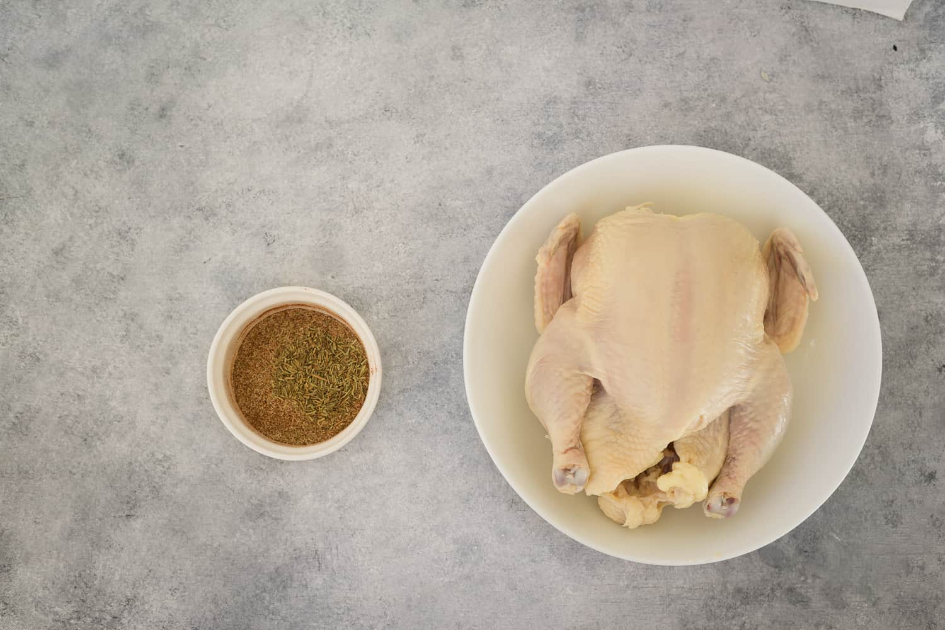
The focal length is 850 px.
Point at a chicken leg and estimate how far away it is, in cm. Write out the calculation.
Pixel: (561, 397)
Opposite edges: (557, 311), (569, 492)
Size in the image = √((569 − 557)² + (492 − 311)²) = 181 px
Physical size ≈ 10.3 cm
Distance from the camera = focal length × physical size / size in the image = 850 × 10.3 / 181 = 48.4 cm
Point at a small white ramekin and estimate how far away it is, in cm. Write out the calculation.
Pixel: (234, 341)
Opposite edges: (256, 450), (311, 290)
Size in the image = √((311 − 256)² + (450 − 290)²) = 169 px
Physical size ≈ 11.2 cm
Distance from the camera = focal length × physical size / size in the image = 850 × 11.2 / 169 = 56.3 cm
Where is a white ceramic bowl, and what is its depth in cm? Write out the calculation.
Pixel: (812, 365)
Opposite edges: (483, 266), (865, 433)
Size in the image = √((865 − 483)² + (433 − 266)²) = 417 px
Physical size ≈ 25.0 cm
Distance from the camera = focal length × physical size / size in the image = 850 × 25.0 / 417 = 51.0 cm
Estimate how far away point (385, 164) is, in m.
0.595
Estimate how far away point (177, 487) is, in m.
0.592
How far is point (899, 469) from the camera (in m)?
0.581
